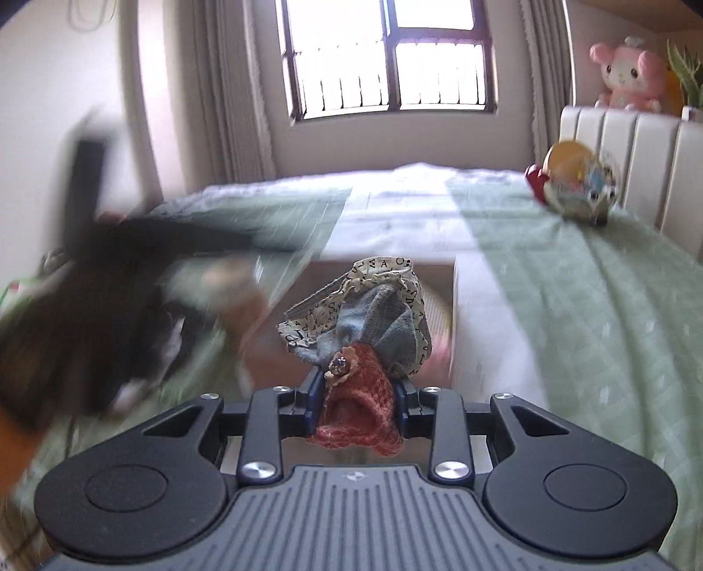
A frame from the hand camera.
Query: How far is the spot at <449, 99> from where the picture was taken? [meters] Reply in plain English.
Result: The distance between the lens and the spot at <449, 99> is 1.860 meters.
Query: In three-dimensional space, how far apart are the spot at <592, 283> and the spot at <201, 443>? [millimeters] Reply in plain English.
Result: Measured in 3D, the distance from the spot at <592, 283> to the spot at <201, 443> is 554 millimeters.
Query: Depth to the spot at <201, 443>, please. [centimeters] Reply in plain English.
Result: In camera coordinates, the spot at <201, 443> has a depth of 6.3 centimeters.
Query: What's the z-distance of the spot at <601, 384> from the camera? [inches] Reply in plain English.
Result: The camera sees the spot at <601, 384> at a depth of 10.3 inches.
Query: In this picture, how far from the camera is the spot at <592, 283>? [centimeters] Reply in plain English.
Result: Seen from the camera, the spot at <592, 283> lies at a depth of 42.5 centimeters.
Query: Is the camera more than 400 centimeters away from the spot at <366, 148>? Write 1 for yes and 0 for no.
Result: 0
